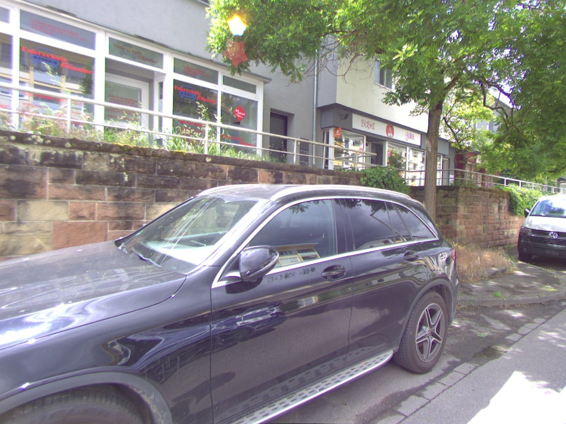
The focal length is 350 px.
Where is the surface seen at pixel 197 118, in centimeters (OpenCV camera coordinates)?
(-112, -118, 465)

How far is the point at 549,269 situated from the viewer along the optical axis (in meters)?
7.67

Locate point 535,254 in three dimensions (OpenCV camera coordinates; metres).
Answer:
(7.39, 1.20, 9.96)

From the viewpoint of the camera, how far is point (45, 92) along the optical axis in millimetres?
3648

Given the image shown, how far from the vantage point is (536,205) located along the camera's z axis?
33.0 feet

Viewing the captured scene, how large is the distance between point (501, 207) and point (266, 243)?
10.3 metres

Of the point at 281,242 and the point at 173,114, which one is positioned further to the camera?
the point at 173,114

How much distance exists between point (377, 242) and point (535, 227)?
27.6ft

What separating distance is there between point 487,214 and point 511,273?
13.0 feet

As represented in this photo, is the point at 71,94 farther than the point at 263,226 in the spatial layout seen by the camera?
Yes

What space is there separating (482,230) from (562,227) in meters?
1.91

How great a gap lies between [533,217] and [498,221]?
1.26 m

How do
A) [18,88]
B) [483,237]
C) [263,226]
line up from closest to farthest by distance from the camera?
[263,226] < [18,88] < [483,237]

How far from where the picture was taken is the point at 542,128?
5607mm

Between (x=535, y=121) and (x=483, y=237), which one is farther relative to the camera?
(x=483, y=237)

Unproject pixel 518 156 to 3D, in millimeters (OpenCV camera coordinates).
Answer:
(3934, -894, 5690)

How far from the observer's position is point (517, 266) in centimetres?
756

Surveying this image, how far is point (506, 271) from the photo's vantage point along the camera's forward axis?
22.8ft

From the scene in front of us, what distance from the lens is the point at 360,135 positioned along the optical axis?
13297 millimetres

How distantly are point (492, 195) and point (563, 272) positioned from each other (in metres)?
3.12

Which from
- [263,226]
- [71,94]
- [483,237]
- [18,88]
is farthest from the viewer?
[483,237]

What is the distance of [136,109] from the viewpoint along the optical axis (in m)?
4.20

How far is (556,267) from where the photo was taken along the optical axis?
787 centimetres
